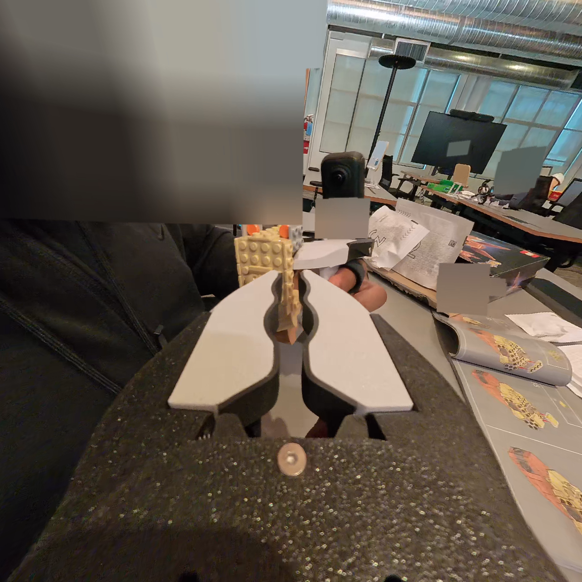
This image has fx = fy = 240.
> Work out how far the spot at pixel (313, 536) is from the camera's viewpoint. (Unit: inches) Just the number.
1.6
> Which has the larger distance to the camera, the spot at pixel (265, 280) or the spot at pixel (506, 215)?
spot at pixel (506, 215)
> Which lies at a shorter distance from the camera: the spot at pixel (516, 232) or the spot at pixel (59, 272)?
spot at pixel (59, 272)
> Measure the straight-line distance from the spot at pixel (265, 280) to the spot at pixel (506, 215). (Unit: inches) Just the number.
120.5
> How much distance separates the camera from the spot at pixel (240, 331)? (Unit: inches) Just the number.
3.4
